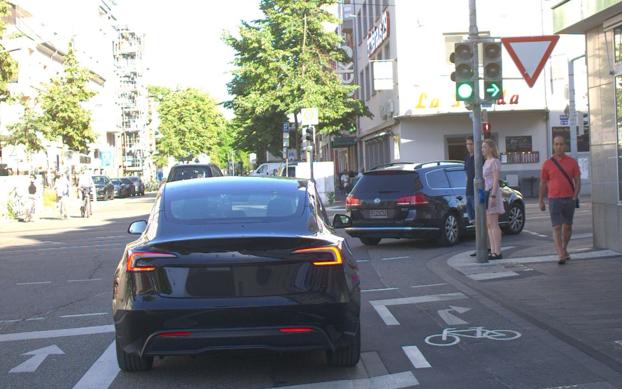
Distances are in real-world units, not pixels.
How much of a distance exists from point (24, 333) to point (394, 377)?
4.44 metres

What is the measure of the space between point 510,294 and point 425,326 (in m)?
2.18

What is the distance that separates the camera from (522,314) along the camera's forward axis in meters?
11.9

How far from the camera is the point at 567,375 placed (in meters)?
8.55

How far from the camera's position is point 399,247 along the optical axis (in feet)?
69.0

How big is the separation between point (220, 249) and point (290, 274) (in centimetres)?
51

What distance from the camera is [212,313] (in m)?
8.17

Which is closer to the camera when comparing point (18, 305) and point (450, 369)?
point (450, 369)

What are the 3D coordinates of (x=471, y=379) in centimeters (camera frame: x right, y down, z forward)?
(113, 130, 861)

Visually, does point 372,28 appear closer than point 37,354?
No

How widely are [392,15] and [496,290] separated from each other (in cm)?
3878

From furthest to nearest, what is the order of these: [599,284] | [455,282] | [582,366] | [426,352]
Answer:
[455,282] > [599,284] > [426,352] > [582,366]

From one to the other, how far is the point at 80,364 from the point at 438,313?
3851mm

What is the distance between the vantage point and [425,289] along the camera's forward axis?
1441 cm

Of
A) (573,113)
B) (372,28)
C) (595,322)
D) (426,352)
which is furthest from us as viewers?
(372,28)

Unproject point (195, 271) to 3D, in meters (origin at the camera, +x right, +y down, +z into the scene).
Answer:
(-0.78, 0.52, 8.27)

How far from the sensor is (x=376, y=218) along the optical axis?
20.5m

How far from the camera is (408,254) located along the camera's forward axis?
64.8 ft

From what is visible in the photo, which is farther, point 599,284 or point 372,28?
point 372,28

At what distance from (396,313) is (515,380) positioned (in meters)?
3.80

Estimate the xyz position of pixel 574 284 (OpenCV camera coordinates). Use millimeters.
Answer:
(3005, 1018, 13949)

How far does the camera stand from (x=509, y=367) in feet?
29.6

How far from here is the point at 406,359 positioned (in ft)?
31.7
